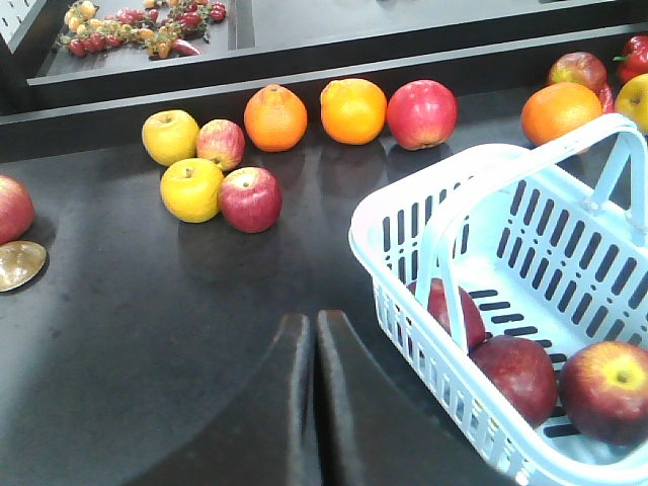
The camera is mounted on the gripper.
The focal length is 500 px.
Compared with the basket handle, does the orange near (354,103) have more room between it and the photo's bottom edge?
yes
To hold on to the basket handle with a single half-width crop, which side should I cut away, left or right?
left
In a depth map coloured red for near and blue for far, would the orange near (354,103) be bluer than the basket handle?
yes
